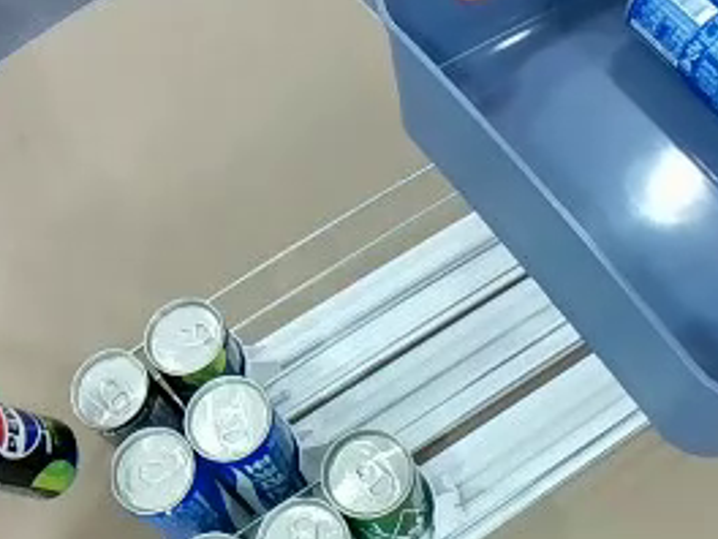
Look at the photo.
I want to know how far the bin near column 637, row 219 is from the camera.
The depth is 0.505 metres.
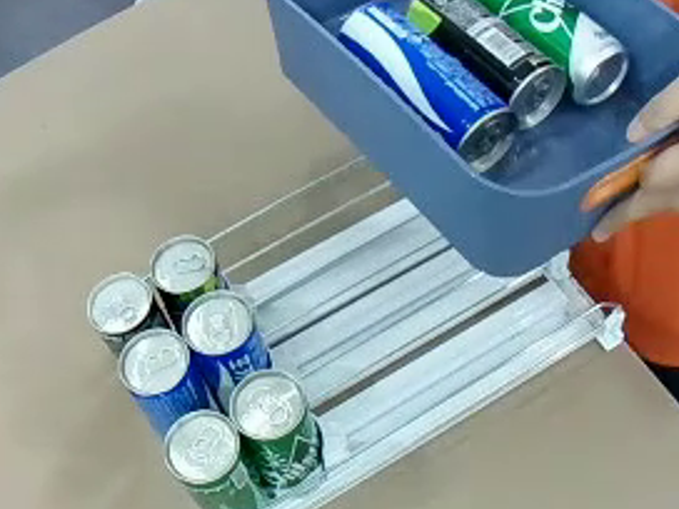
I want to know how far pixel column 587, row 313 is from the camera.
The depth is 0.761 metres.
